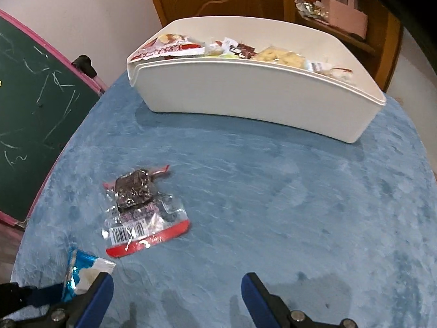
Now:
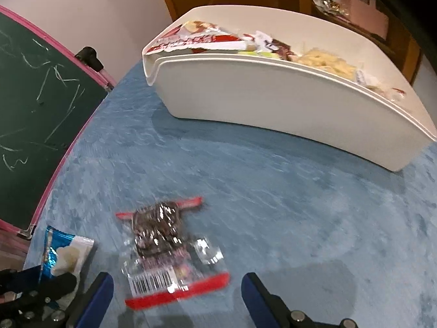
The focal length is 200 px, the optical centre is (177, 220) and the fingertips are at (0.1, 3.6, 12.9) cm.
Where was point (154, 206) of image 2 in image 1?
[131, 173]
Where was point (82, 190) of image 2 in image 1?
[76, 171]
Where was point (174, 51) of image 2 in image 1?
[150, 59]
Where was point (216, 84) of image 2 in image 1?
[182, 82]
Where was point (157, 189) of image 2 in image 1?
[135, 164]
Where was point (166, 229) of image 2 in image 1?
[139, 188]
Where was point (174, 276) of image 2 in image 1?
[146, 227]
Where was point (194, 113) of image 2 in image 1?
[168, 108]
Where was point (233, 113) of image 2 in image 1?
[197, 105]
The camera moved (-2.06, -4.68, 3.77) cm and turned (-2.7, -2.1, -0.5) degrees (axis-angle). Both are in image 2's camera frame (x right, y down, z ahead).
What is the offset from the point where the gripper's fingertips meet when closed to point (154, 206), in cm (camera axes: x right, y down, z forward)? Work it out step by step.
Match in image 1: (131, 173)
Lens distortion: small
Without the rotation = (131, 173) rotated by (2.7, 2.1, 0.5) degrees = (139, 163)
Shift in y = 163 − 206 = -43 px
Pixels from centre = 163 − 220 = -57 px
Depth = (focal length × move down − pixels from centre × move ahead) / shift = (200 × (-4.68) − (-57) × 3.77) / (-43) = (-936 − (-214.89)) / (-43) = -721.11 / (-43) = 16.8 cm
Right of the camera = (x − centre x) × depth / focal length = (154 − 177) × 16.8 / 200 = -1.9 cm
Down from the camera = (y − centre y) × depth / focal length = (206 − 220) × 16.8 / 200 = -1.2 cm
Offset = (right, down, depth) − fingertips = (-1.9, -1.2, 16.8) − (0.1, 3.6, 12.9) = (-2.0, -4.8, 3.9) cm
Between the fingers? no
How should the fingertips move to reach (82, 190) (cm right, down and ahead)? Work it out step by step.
Match in image 1: (76, 171)
Lens distortion: too large to triangulate
Depth ≈ 20.9 cm
Right of the camera ≈ -10.9 cm
Down from the camera ≈ -3.4 cm
Offset = (right, down, depth) − fingertips = (-10.9, -3.4, 20.9) − (0.1, 3.6, 12.9) = (-11.0, -7.0, 8.0) cm
Between the fingers? no
